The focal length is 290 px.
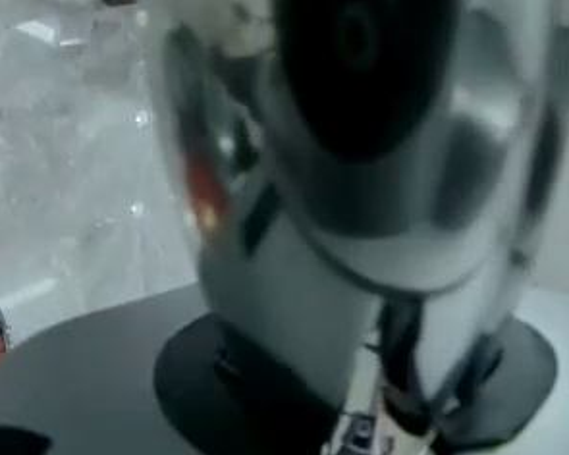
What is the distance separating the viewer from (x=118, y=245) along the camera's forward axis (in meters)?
1.344

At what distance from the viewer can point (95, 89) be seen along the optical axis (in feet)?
3.339

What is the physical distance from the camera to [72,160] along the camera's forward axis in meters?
0.993

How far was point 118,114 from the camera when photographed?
119.3 cm

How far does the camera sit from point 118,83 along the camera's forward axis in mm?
1138

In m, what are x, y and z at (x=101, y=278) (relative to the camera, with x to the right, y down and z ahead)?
(-0.769, 0.253, 1.240)

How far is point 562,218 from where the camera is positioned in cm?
182.4

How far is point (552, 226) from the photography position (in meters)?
1.953

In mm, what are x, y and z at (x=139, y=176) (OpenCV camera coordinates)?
(-733, -219, 1448)

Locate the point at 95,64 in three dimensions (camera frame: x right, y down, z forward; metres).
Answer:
(-0.788, -0.572, 0.974)

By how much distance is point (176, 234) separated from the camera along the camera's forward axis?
75.63 inches

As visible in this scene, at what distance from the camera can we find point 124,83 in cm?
118.0
